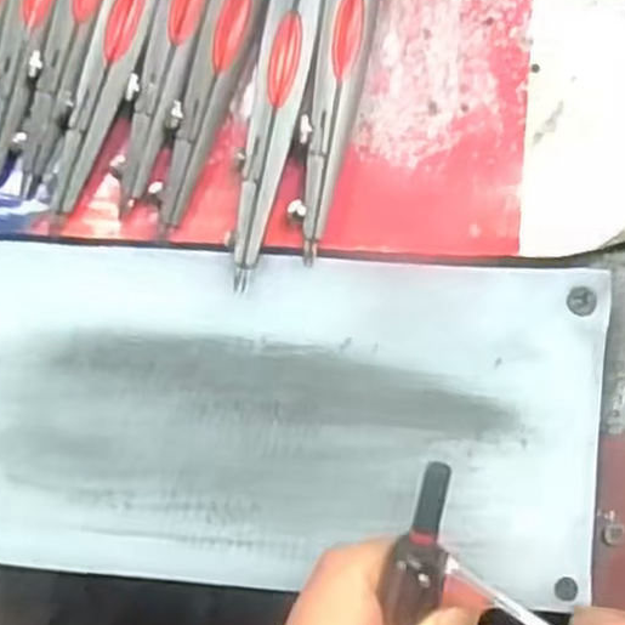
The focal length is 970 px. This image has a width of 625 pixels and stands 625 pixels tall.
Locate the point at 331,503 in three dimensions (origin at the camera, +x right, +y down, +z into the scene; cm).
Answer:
(0.6, 5.3, 26.9)

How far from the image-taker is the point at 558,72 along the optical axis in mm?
272

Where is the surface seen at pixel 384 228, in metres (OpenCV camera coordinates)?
(0.021, -0.024, 0.275)

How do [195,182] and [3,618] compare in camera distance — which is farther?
[3,618]

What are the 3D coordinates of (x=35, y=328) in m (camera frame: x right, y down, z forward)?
(-0.079, 0.005, 0.283)

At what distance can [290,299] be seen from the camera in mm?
272

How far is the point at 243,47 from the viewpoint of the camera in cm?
27.9

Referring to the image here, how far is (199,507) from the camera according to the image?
0.900ft

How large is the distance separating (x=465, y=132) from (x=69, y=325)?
0.414 feet

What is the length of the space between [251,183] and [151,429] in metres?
0.075

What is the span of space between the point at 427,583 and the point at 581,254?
0.100 m

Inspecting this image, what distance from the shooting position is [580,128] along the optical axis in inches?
10.63

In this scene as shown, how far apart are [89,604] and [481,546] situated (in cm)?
49.2

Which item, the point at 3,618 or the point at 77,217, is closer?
the point at 77,217

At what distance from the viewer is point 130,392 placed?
27.7 centimetres

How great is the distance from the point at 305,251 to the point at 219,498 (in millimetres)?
74

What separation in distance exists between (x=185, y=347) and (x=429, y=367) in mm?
69

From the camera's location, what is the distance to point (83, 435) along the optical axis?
0.914 ft

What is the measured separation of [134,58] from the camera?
283 mm

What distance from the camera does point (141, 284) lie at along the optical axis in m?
0.280
